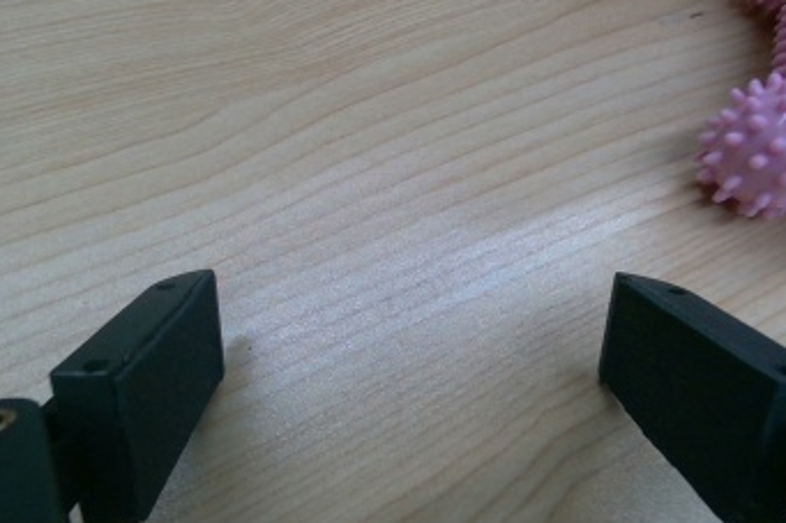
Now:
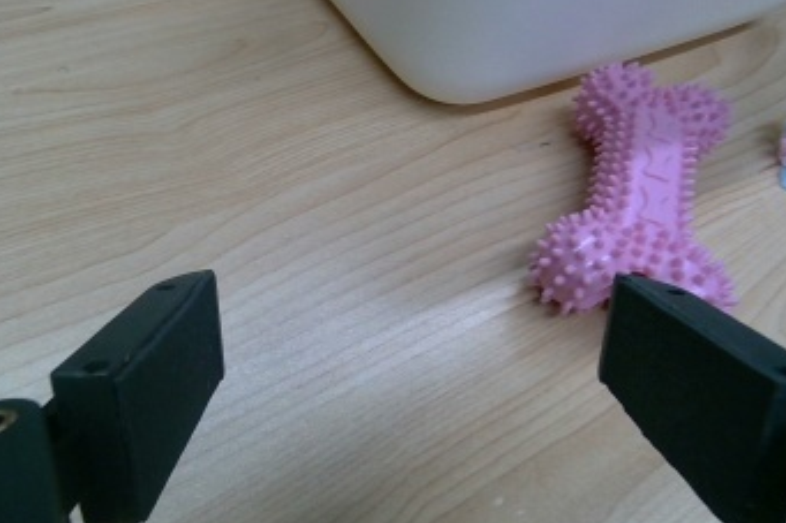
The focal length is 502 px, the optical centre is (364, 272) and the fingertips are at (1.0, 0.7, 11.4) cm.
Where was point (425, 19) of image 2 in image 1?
out of view
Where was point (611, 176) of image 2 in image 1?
out of view
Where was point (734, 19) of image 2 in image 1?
out of view
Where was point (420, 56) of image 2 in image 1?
out of view
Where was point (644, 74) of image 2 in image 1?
out of view
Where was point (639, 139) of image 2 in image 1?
out of view
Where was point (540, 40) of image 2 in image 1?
out of view
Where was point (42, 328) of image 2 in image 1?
[68, 217]
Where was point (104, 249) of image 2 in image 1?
[143, 129]
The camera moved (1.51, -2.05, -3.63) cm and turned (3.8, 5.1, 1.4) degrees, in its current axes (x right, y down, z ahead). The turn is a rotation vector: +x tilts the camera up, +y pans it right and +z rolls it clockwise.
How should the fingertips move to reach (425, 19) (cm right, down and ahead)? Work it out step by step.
Match in image 1: out of view, so can't triangulate
Depth by eye: about 18.1 cm
Right of the camera = (x - centre x) * depth / focal length = (425 - 364) * 18.1 / 502 = 2.2 cm
Down from the camera = (y - centre y) * depth / focal length = (19 - 272) * 18.1 / 502 = -9.1 cm
Offset = (right, down, depth) - fingertips = (2.2, -9.1, 18.1) - (1.0, 0.7, 11.4) = (1.2, -9.8, 6.7) cm
Would closing now pinch that exact spot? no
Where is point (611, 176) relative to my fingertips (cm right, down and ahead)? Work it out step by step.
Match in image 1: out of view, so can't triangulate
Depth by eye: about 17.2 cm
Right of the camera = (x - centre x) * depth / focal length = (611 - 364) * 17.2 / 502 = 8.5 cm
Down from the camera = (y - centre y) * depth / focal length = (176 - 272) * 17.2 / 502 = -3.3 cm
Offset = (right, down, depth) - fingertips = (8.5, -3.3, 17.2) - (1.0, 0.7, 11.4) = (7.5, -4.0, 5.8) cm
Would closing now pinch that exact spot? no
